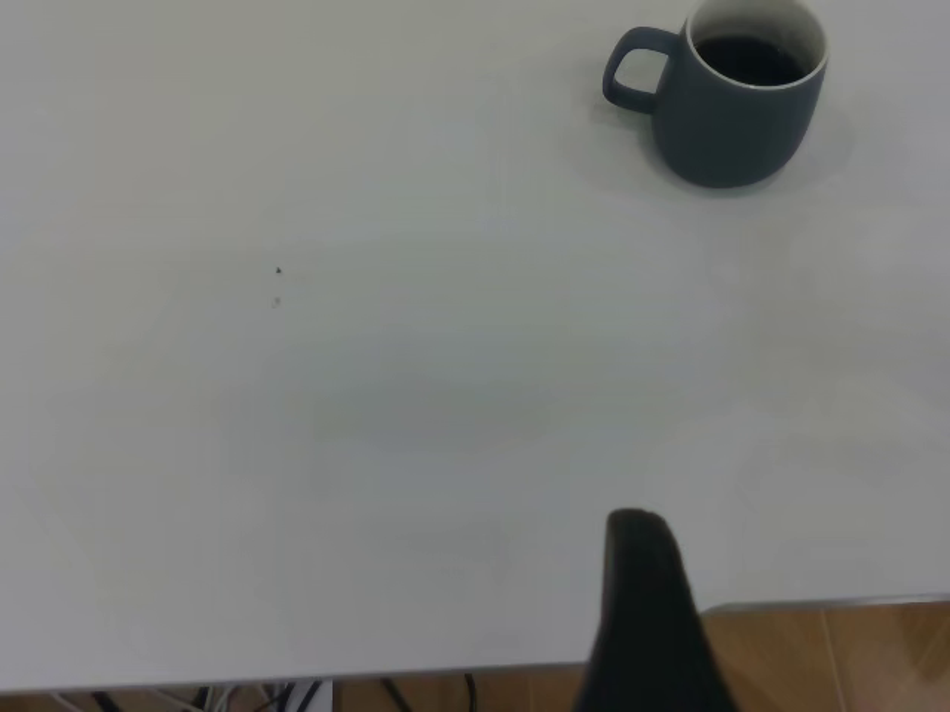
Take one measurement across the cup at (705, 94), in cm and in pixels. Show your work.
Real span ≈ 13.0 cm
Endpoints: (604, 94), (818, 94)
Apparent span = 818 - 604 = 214 px
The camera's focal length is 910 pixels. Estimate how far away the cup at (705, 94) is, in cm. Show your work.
Distance = focal length · real span / apparent span = 910 · 13.0 / 214 = 55.3 cm
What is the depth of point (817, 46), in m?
0.517
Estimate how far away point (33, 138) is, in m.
0.584
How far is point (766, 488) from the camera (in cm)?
48.4
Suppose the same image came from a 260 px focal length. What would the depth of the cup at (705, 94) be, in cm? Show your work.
Distance = focal length · real span / apparent span = 260 · 13.0 / 214 = 15.8 cm
